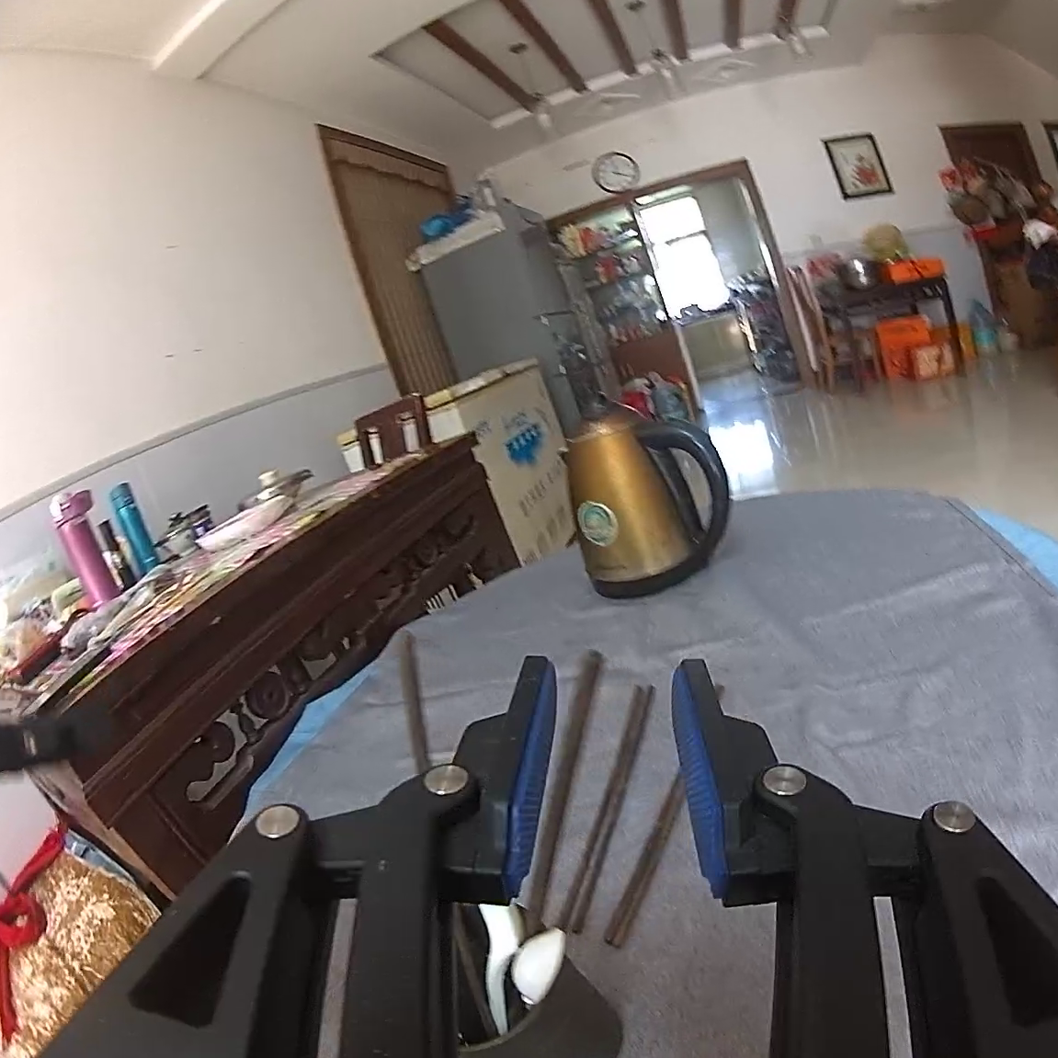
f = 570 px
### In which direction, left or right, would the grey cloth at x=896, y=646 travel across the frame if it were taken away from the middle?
right

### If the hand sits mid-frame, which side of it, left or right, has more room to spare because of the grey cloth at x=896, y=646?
left

